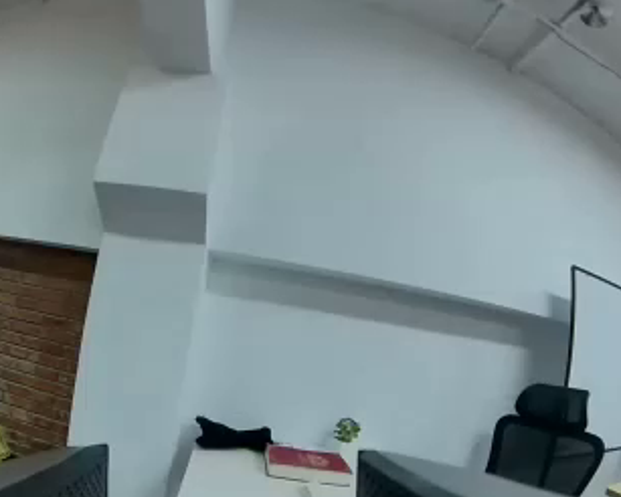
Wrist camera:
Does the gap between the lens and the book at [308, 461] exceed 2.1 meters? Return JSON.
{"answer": false}
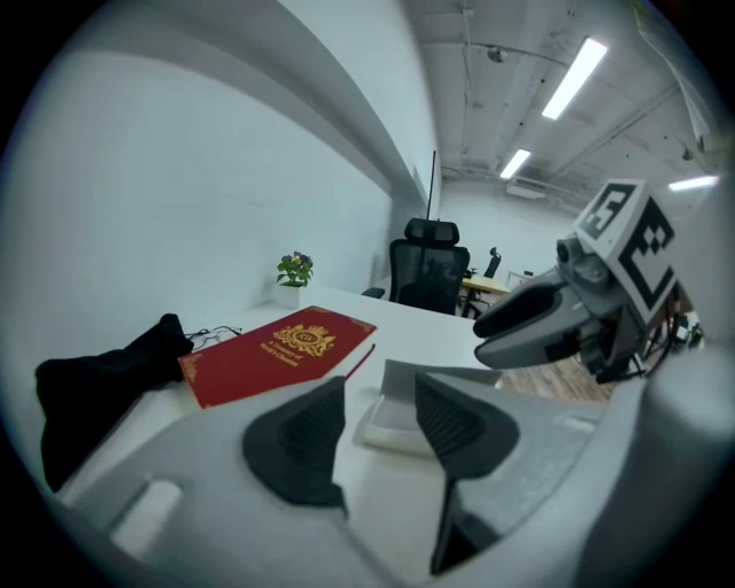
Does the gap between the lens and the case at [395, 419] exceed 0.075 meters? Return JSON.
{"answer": true}
